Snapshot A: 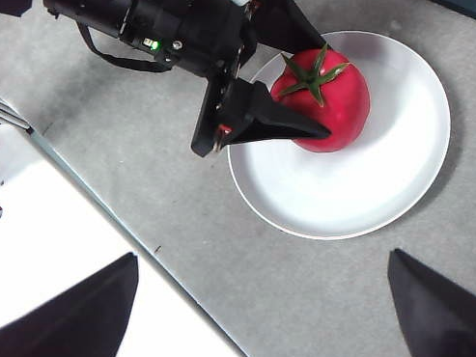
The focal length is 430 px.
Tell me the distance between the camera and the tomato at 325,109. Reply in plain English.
The tomato at 325,109 is at a depth of 31.3 centimetres.
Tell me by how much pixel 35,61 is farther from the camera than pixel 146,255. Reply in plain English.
Along the optical axis, pixel 35,61 is offset behind pixel 146,255 by 15.1 centimetres.
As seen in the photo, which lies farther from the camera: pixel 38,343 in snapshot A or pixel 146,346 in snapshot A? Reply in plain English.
Of pixel 38,343 in snapshot A and pixel 146,346 in snapshot A, the camera is farther from pixel 146,346 in snapshot A.
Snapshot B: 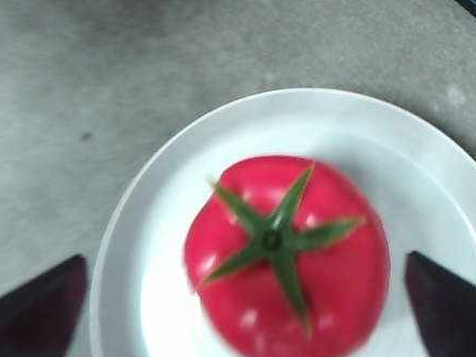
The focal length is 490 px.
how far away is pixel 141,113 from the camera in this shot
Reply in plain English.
The distance from the camera to pixel 141,113 comes out to 26.0 centimetres.
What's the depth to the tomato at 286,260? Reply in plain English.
The tomato at 286,260 appears at a camera distance of 16.0 centimetres.
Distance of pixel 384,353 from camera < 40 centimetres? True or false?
True
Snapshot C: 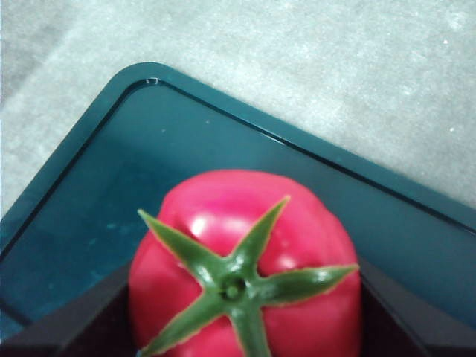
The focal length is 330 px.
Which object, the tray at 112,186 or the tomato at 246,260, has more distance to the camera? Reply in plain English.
Comparing how far the tray at 112,186 and the tomato at 246,260 are from the camera, the farther is the tray.
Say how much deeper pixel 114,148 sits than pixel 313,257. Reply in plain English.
Pixel 114,148 is more remote from the camera than pixel 313,257 by 11.8 centimetres.
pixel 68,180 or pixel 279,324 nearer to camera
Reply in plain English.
Between pixel 68,180 and pixel 279,324, the lens is nearest to pixel 279,324.
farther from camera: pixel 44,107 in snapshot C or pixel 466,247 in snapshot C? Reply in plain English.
For pixel 44,107 in snapshot C versus pixel 466,247 in snapshot C, the deeper object is pixel 44,107 in snapshot C.
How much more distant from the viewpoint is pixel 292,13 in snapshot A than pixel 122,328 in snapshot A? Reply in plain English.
With pixel 122,328 in snapshot A set to zero depth, pixel 292,13 in snapshot A sits at 19.7 centimetres.
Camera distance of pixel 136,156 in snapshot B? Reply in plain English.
From the lens, pixel 136,156 in snapshot B is about 25.6 centimetres away.
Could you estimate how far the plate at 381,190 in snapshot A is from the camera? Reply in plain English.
Seen from the camera, the plate at 381,190 in snapshot A lies at a depth of 33.9 centimetres.
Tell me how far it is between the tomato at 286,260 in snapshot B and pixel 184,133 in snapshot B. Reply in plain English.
Measured point to point, the tomato at 286,260 in snapshot B and pixel 184,133 in snapshot B are 9.5 centimetres apart.
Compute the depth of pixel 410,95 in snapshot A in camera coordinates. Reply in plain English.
Pixel 410,95 in snapshot A appears at a camera distance of 34.9 centimetres.
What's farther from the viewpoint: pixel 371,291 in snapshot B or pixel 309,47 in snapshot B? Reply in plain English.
For pixel 371,291 in snapshot B versus pixel 309,47 in snapshot B, the deeper object is pixel 309,47 in snapshot B.
